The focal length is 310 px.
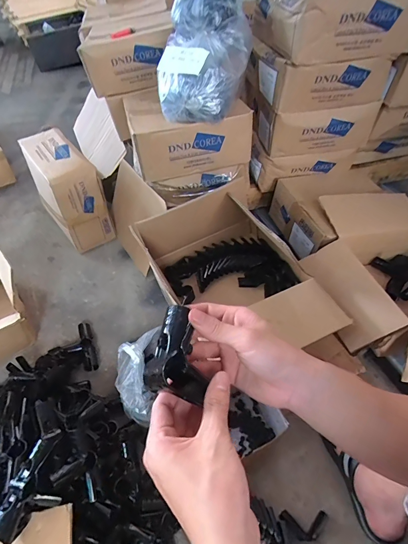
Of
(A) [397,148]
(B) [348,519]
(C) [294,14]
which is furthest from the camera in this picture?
(A) [397,148]

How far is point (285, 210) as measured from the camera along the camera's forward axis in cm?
97.9

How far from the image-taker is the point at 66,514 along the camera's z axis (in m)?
0.505

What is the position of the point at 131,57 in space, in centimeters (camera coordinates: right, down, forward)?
(-21.8, -64.5, 94.8)

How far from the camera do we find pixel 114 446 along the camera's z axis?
646 mm

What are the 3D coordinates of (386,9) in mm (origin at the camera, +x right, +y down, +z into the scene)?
(433, -622, 747)

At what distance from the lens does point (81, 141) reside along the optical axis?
1300 millimetres

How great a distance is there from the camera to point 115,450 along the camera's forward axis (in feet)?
2.110

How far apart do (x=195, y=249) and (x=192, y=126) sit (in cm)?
32.7

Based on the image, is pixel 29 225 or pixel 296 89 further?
pixel 29 225

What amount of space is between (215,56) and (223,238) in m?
0.459

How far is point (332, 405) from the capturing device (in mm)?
306

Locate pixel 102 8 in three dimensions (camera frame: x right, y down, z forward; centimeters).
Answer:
(-45.5, -117.3, 140.3)

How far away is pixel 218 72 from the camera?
0.762m

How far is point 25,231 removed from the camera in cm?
115.4

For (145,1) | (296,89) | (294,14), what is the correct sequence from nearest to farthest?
(294,14), (296,89), (145,1)

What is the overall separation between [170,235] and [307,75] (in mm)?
540

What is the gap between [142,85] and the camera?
100.4cm

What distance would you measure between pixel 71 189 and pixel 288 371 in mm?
849

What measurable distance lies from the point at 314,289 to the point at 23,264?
921 mm

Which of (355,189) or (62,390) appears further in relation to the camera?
(355,189)

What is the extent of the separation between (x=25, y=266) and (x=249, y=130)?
829 mm

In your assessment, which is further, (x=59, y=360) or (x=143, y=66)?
(x=143, y=66)
